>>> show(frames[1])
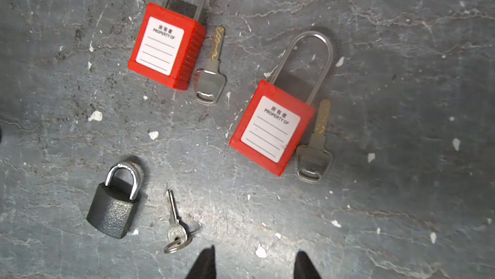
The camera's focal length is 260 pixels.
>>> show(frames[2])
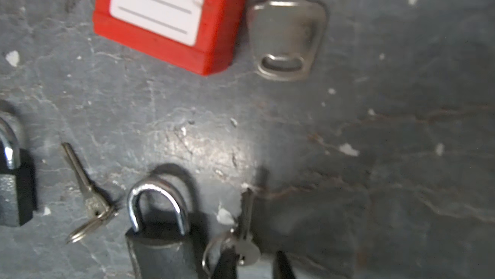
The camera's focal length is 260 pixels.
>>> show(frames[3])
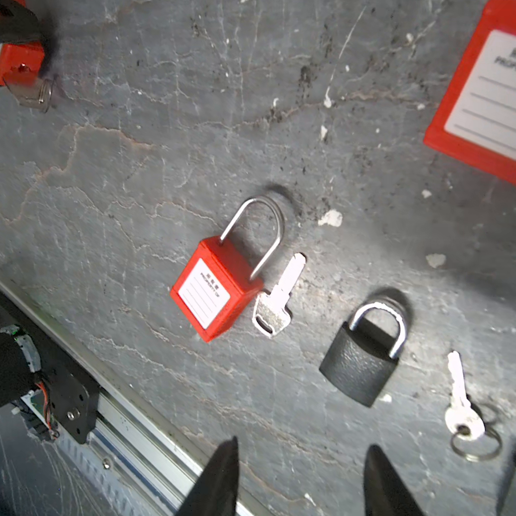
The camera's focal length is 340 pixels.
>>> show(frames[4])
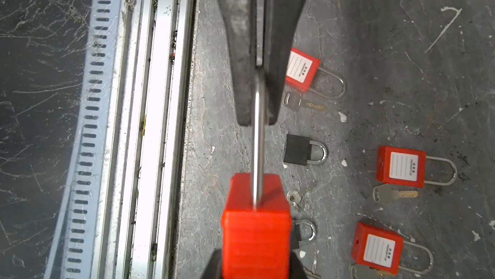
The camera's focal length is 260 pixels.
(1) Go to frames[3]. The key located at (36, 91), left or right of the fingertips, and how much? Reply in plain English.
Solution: Laterally, the key located at (36, 91) lies away from the gripper tips by 7 in left.
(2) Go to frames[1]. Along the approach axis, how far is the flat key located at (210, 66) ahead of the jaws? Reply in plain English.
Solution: Measured along the approach axis, the fingertips are short of the flat key located at (210, 66) by 5 in.
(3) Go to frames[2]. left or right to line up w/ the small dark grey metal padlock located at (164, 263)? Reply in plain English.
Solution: The small dark grey metal padlock located at (164, 263) is positioned to the gripper's left.
